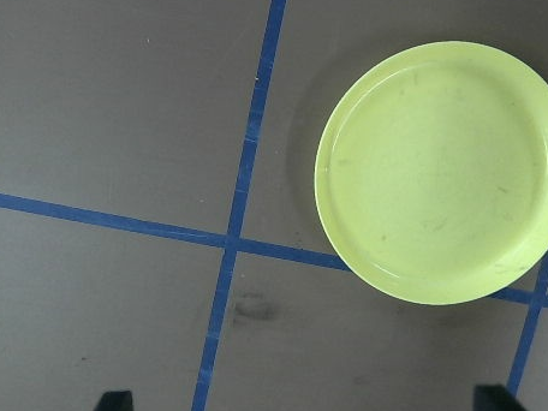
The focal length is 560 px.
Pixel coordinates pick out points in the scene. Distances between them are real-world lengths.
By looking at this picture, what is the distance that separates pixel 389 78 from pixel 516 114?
9.5 cm

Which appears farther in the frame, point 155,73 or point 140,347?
point 140,347

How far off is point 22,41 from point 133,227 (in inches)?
5.91

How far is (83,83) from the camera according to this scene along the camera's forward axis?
0.383m

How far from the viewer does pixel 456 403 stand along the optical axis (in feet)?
1.456

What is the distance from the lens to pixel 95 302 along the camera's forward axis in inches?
16.24

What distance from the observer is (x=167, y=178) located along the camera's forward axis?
15.68 inches

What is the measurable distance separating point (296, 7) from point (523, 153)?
0.193 m

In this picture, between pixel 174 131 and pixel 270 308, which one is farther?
pixel 270 308

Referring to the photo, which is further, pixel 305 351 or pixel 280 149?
pixel 305 351

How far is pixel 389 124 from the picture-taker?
0.396 metres

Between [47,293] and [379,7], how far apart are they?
12.43 inches

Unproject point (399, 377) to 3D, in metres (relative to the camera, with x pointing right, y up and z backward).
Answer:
(0.097, -0.134, -0.437)

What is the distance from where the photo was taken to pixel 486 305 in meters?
0.430

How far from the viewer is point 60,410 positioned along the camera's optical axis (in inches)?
16.82

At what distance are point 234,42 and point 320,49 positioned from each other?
0.060m

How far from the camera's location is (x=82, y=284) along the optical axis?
40.9 centimetres

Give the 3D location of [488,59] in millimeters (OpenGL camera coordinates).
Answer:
(147, 100, -384)

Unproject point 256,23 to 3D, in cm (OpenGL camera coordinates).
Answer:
(-1.2, 12.6, -38.2)

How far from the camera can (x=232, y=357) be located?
42.7 centimetres

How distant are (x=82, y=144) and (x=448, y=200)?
0.267 meters
